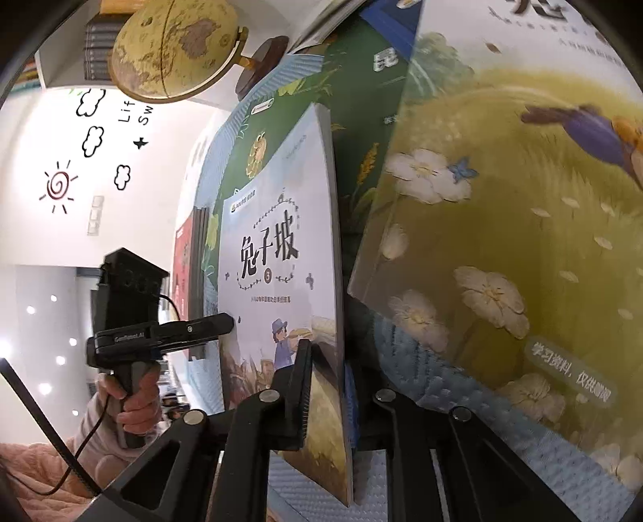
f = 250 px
Along the camera's viewing axis, pixel <432, 326> is 8.7cm out.
The vector from pixel <282, 339> to pixel <432, 326> has a length of 8.6cm.
Pixel <246, 335> is at a depth of 18.5cm.
The z-distance from the camera to pixel <492, 371> is 6.7cm.
The distance between the camera and pixel <372, 381> comes out to 8.3cm.
